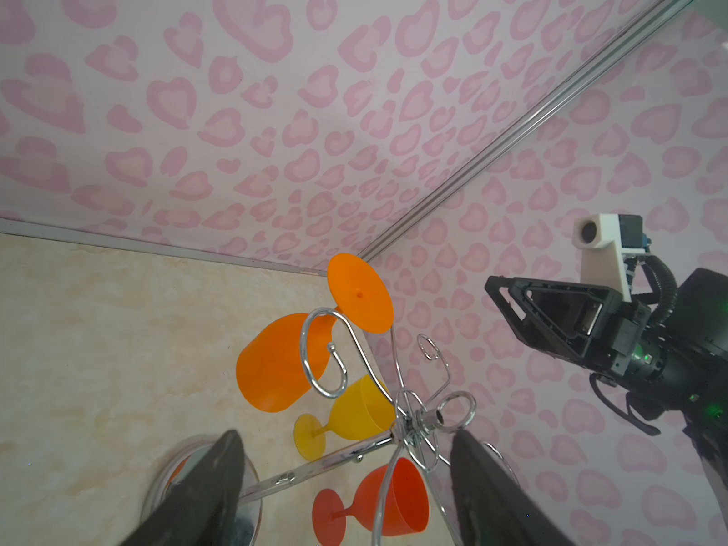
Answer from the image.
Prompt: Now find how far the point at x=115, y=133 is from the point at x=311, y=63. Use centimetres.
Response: Roughly 26.8 centimetres in a straight line.

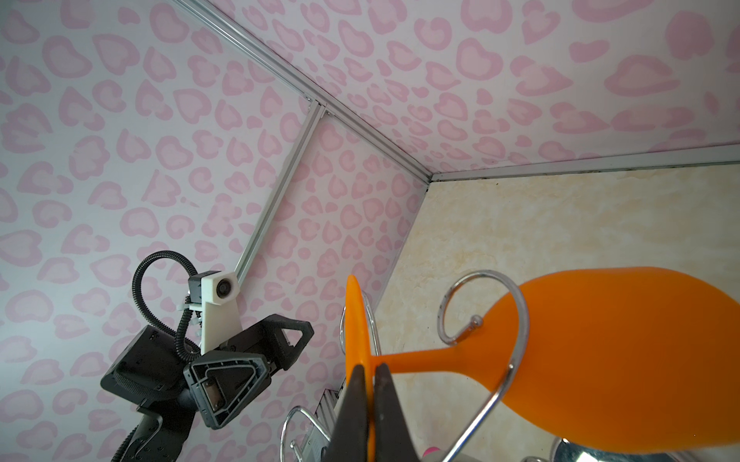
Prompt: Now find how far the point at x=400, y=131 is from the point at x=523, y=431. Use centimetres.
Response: Roughly 62.8 centimetres in a straight line.

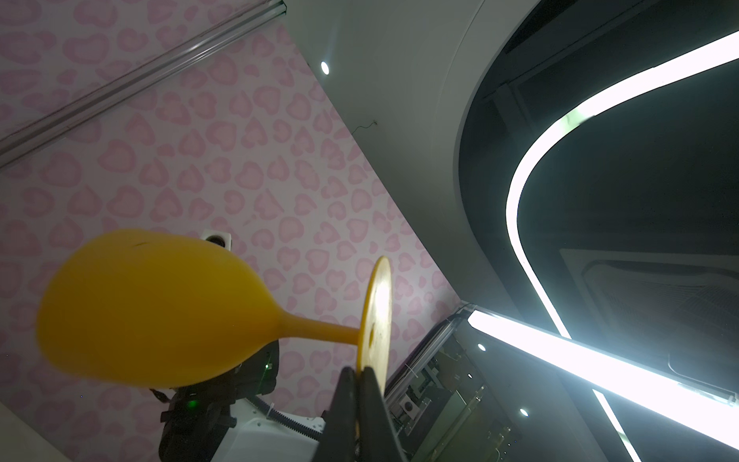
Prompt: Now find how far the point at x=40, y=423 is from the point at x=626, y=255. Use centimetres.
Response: Roughly 257.2 centimetres in a straight line.

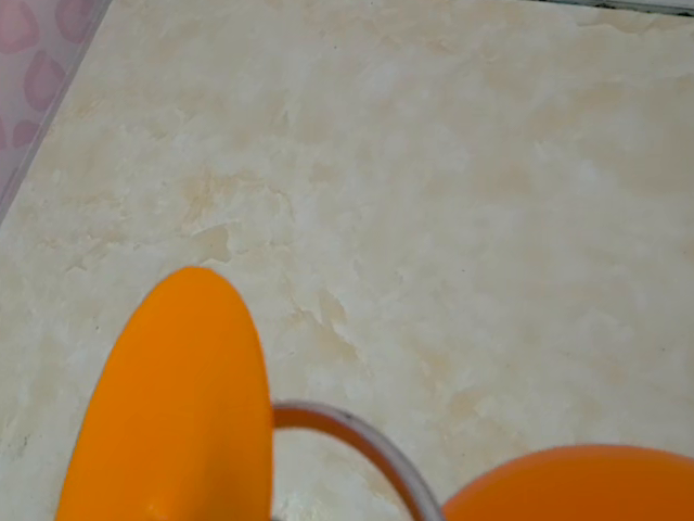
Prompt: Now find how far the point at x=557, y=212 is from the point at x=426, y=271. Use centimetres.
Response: Roughly 8.1 centimetres in a straight line.

